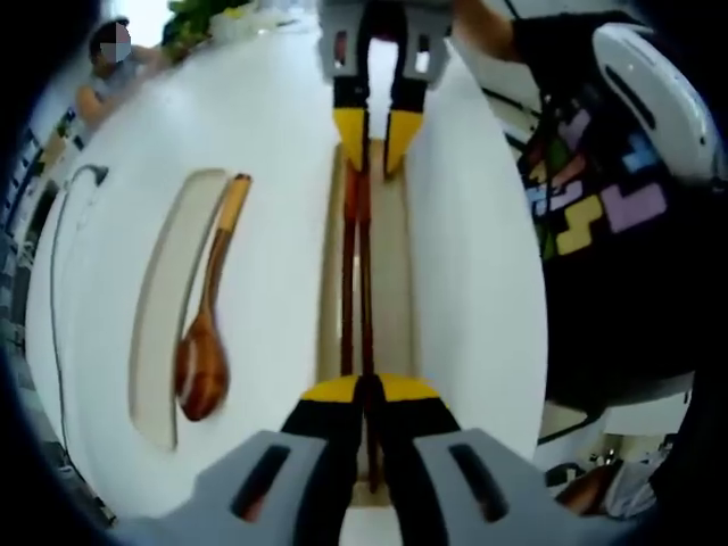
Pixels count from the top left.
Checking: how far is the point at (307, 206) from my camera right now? around 163 mm
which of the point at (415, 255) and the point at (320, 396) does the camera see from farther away the point at (415, 255)
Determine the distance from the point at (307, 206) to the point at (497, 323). around 156 mm
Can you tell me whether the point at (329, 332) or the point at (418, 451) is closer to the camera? the point at (418, 451)
